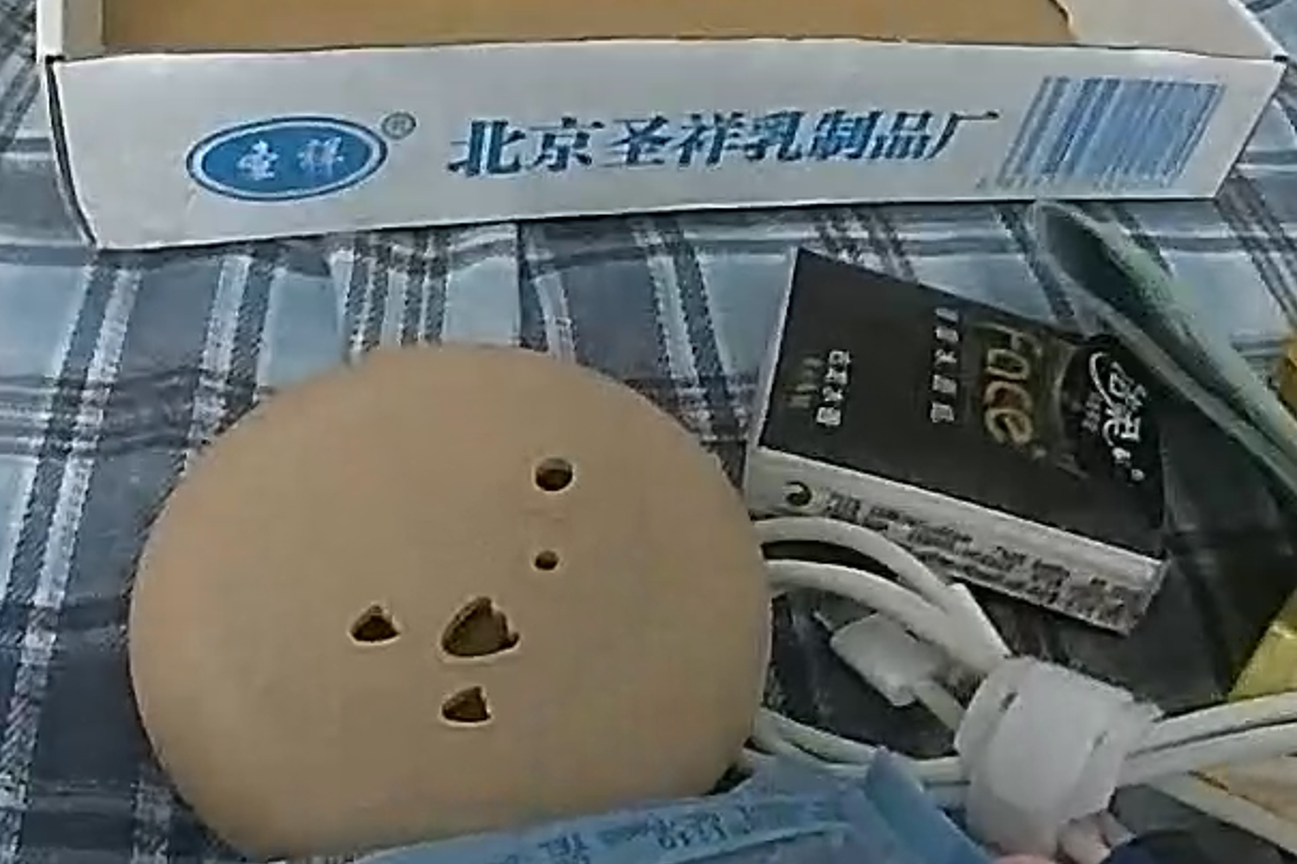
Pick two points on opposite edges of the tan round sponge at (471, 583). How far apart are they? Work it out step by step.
True span ≈ 8.0 cm
Opposite edges: (129, 642), (755, 536)
Span in pixels = √((755 - 129)² + (642 - 536)²) = 635 px
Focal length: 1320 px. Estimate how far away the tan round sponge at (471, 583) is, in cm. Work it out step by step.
Distance from the camera = focal length · true span / span in pixels = 1320 · 8.0 / 635 = 16.6 cm
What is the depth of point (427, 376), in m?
0.181
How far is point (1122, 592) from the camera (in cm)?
17.9
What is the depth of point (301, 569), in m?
0.162
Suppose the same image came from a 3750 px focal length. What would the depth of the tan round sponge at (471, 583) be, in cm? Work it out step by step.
Distance from the camera = focal length · true span / span in pixels = 3750 · 8.0 / 635 = 47.2 cm
